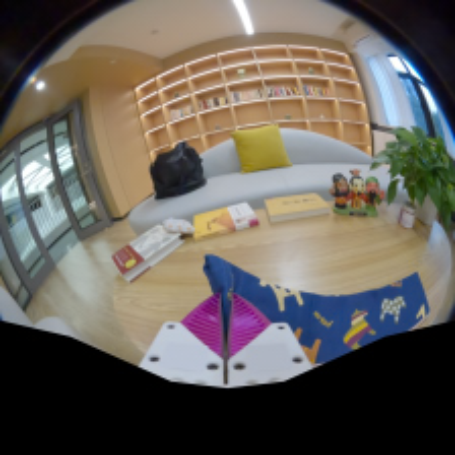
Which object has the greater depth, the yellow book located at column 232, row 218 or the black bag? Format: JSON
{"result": "black bag"}
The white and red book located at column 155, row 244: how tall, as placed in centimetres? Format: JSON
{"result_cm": 4.4}
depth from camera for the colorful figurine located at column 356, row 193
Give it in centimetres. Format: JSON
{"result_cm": 45.0}
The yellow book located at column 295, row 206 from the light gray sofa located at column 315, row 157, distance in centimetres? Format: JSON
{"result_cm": 106.3}
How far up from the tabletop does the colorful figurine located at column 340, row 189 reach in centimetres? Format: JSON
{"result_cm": 11.7}
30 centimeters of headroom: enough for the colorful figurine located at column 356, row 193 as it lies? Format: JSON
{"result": true}
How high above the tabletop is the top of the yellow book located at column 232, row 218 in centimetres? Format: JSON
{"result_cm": 2.5}
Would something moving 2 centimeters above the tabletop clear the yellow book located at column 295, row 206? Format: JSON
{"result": false}
